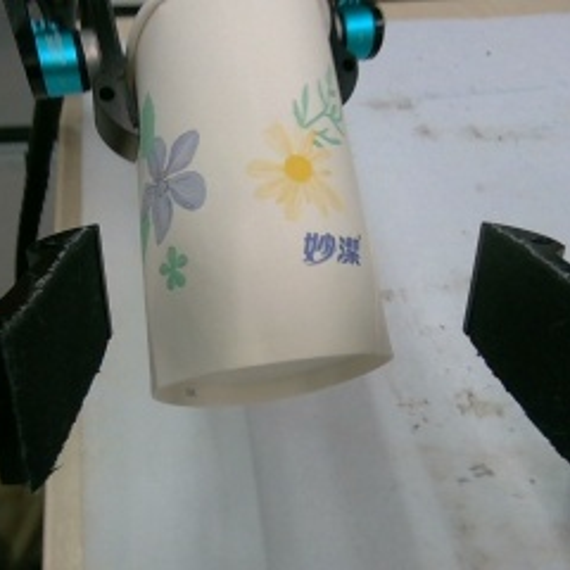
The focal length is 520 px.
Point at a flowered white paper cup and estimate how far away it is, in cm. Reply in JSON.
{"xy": [262, 290], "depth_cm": 9.4}
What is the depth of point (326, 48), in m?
0.113
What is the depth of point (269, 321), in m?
0.093
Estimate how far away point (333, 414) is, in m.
0.229
